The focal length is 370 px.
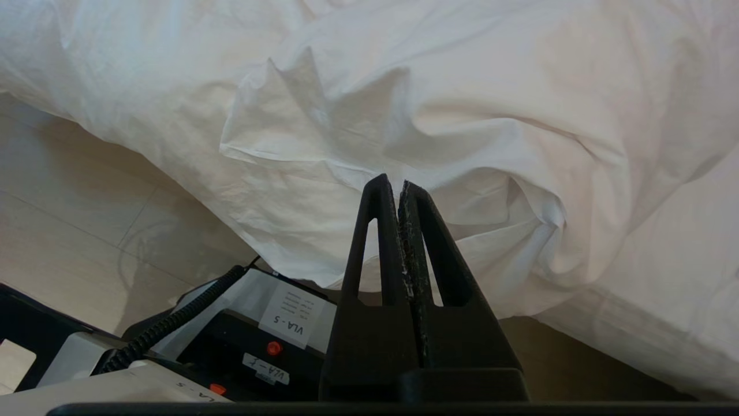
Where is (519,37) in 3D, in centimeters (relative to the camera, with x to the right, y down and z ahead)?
(10.2, -11.9, 25.7)

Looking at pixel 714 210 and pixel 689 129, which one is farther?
pixel 714 210

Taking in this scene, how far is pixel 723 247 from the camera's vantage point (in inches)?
16.08

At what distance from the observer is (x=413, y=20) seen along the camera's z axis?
0.325 meters

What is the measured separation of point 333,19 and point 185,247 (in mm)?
905

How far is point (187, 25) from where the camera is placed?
0.459 meters

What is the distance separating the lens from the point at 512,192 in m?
0.268

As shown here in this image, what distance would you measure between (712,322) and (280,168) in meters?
0.519

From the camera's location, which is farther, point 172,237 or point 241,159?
point 172,237

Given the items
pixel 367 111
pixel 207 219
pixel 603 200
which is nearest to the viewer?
pixel 603 200

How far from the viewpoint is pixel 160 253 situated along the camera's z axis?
1067 mm

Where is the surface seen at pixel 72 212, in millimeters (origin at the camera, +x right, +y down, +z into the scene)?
(-903, 10, 1112)

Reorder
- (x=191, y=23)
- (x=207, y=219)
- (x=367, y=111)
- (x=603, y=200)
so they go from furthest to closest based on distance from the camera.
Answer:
1. (x=207, y=219)
2. (x=191, y=23)
3. (x=367, y=111)
4. (x=603, y=200)

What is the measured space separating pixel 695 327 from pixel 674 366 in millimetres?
92

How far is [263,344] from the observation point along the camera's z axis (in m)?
0.738

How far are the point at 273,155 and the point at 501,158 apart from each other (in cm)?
28.8

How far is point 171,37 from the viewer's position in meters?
0.459

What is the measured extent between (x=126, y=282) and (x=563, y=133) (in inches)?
47.06

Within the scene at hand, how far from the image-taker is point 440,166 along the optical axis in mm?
293

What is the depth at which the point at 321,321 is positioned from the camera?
2.423ft

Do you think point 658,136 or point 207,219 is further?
point 207,219

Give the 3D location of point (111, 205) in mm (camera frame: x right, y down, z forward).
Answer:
(-779, -11, 1104)

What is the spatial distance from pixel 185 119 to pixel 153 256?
2.493 feet
